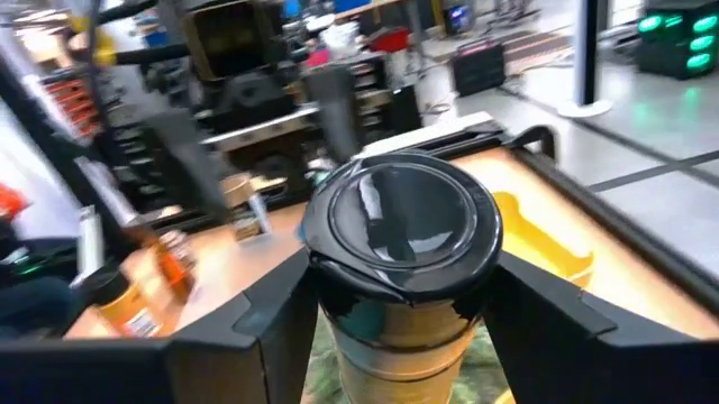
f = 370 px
Suppose the green spiky plant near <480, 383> gets flicked horizontally so it leaves the picture as soon as possible. Does it go left or right? Answer in JSON.
=> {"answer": "right"}
Which way should the wrist camera pan, left or right, to bring the green spiky plant to the middle of the image? Answer in JSON.
=> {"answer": "right"}
Would the green spiky plant need a longer hook than the black cap near <402, 220> to pull it in to the camera? Answer in JSON.
=> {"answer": "yes"}
